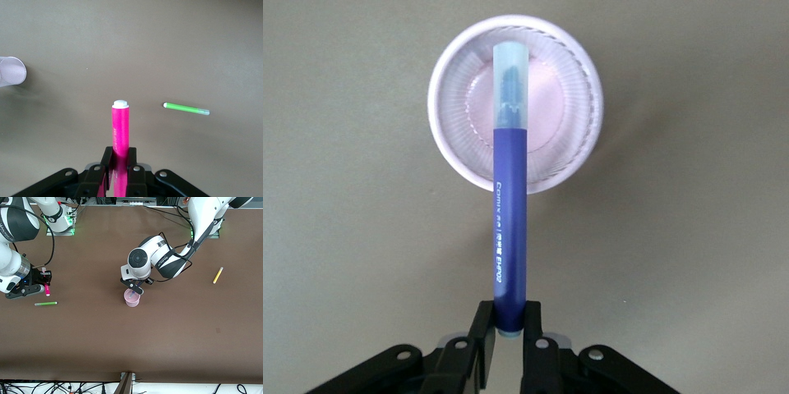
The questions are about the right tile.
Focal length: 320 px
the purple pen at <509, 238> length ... 5 inches
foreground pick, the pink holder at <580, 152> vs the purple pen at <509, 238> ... the purple pen
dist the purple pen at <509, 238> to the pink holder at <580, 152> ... 3 inches
